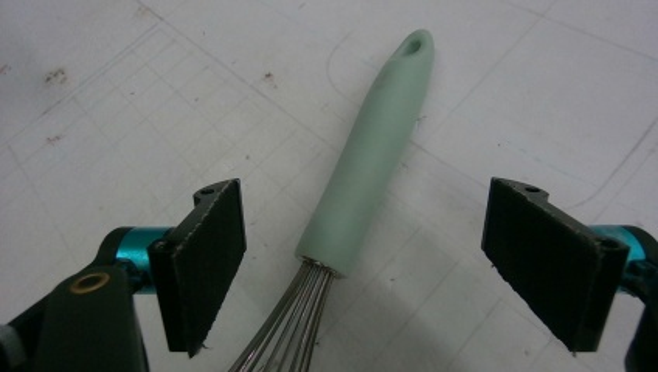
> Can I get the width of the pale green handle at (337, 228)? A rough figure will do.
2 centimetres
